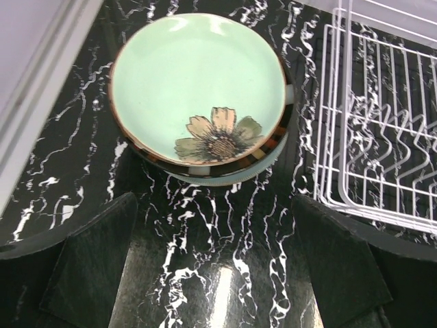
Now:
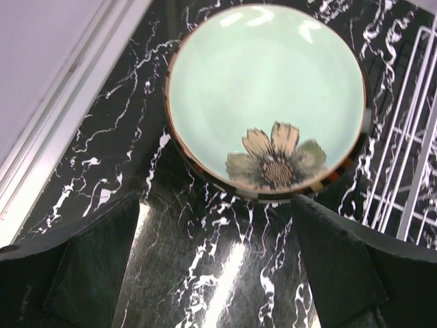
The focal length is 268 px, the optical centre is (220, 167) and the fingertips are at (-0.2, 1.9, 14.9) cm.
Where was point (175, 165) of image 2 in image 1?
[134, 171]
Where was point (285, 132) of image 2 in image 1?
[223, 114]
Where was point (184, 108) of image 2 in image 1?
[129, 107]
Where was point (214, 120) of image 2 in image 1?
[158, 113]
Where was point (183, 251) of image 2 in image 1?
[155, 250]
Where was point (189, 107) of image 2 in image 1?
[134, 106]
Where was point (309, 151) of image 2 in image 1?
[247, 126]
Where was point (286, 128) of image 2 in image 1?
[223, 111]
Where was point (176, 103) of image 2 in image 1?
[121, 104]
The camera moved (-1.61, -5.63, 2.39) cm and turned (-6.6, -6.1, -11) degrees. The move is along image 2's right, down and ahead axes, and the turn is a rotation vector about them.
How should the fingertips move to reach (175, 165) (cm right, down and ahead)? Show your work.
In image 1: (134, 171)
Lens distortion: small
With the camera's turn undone = (134, 171) rotated by (6.6, 6.1, 11) degrees = (168, 127)
Disparity in y = 127 - 165 = -38 px
Pixels from centre = 127 - 167 = -40 px
Depth = (focal length · move down - pixels from centre · move ahead) / disparity = (268 · (-5.63) - (-40) · 2.39) / (-38) = (-1508.84 - (-95.6)) / (-38) = -1413.24 / (-38) = 37.2 cm
Right of the camera = (x - centre x) · depth / focal length = (175 - 220) · 37.2 / 268 = -6.2 cm
Down from the camera = (y - centre y) · depth / focal length = (165 - 167) · 37.2 / 268 = -0.3 cm
From the fingertips = (right, down, depth) - fingertips = (-6.2, -0.3, 37.2) - (-0.2, 1.9, 14.9) = (-6.0, -2.2, 22.3) cm
Would closing now pinch that exact spot? no
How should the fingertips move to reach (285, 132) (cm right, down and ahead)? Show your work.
In image 1: (223, 114)
Lens distortion: small
With the camera's turn undone = (223, 114) rotated by (6.6, 6.1, 11) degrees = (266, 85)
Disparity in y = 85 - 132 = -47 px
Pixels from centre = 85 - 167 = -82 px
Depth = (focal length · move down - pixels from centre · move ahead) / disparity = (268 · (-5.63) - (-82) · 2.39) / (-47) = (-1508.84 - (-195.98)) / (-47) = -1312.86 / (-47) = 27.9 cm
Right of the camera = (x - centre x) · depth / focal length = (285 - 220) · 27.9 / 268 = 6.8 cm
Down from the camera = (y - centre y) · depth / focal length = (132 - 167) · 27.9 / 268 = -3.6 cm
From the fingertips = (right, down, depth) - fingertips = (6.8, -3.6, 27.9) - (-0.2, 1.9, 14.9) = (7.0, -5.5, 13.0) cm
Would closing now pinch that exact spot? no
